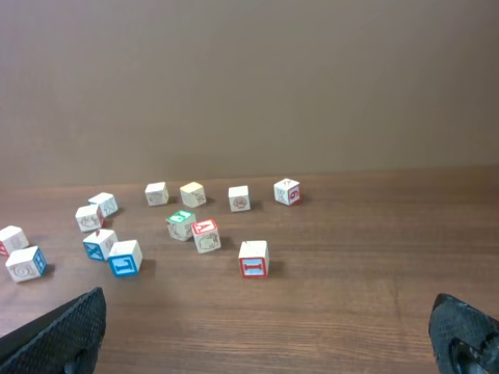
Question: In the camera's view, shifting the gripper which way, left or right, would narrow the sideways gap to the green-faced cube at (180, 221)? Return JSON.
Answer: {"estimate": "left"}

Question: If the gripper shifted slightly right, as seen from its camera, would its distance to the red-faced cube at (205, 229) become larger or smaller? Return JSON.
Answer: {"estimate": "larger"}

